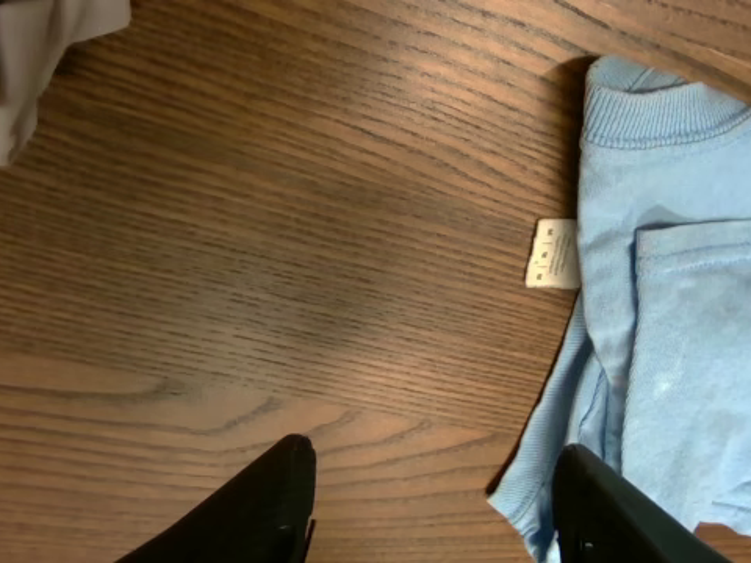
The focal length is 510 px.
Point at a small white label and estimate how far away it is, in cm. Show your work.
Position in the image: (553, 266)
Edges: (553, 219), (553, 286)
Apparent span = 286 - 219 = 67 px
True span ≈ 2.6 cm
Depth = focal length × true span / apparent span = 510 × 2.6 / 67 = 19.8 cm
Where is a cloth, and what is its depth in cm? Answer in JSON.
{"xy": [743, 377], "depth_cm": 19.7}
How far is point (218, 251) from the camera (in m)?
0.168
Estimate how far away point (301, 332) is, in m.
0.185
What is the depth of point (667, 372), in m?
0.186
